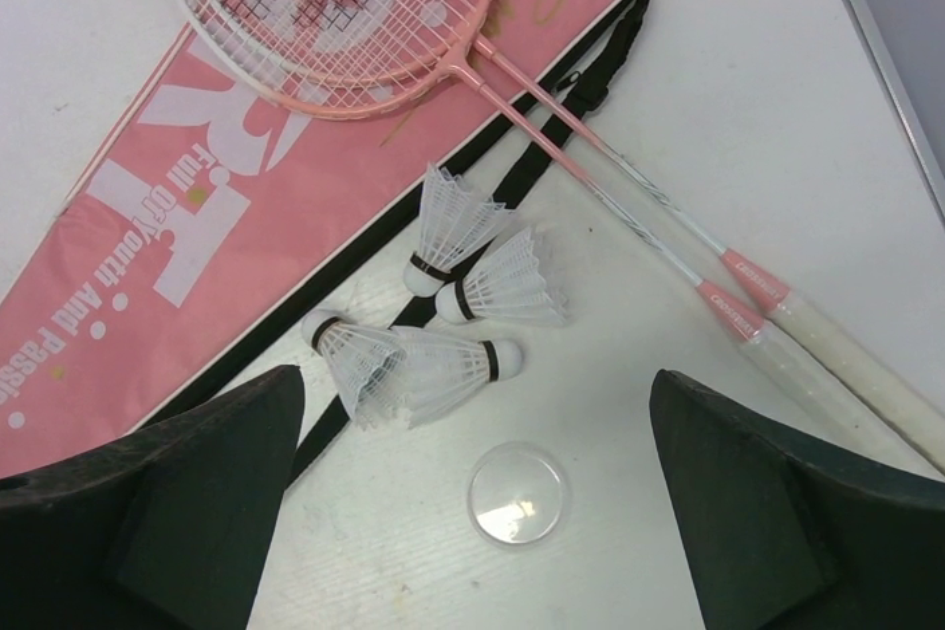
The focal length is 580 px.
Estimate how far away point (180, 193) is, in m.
0.37
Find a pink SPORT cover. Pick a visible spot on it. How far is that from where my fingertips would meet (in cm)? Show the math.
Where the fingertips would meet: at (474, 378), depth ≈ 14.9 cm
Pink SPORT cover: at (228, 191), depth ≈ 37.2 cm
Ahead = object depth - fingertip depth = 37.2 - 14.9 = 22.3 cm
Right of the fingertips ≈ -16.2 cm
Down from the fingertips ≈ -9.3 cm
Distance = sqrt(ahead^2 + right^2 + down^2) = sqrt(22.3^2 + (-16.2)^2 + (-9.3)^2) = 29.1 cm
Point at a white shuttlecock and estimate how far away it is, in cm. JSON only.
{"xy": [464, 220], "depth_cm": 33.8}
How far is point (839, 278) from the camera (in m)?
0.38
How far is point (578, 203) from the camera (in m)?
0.38
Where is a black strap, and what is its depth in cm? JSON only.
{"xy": [587, 94], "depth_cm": 37.8}
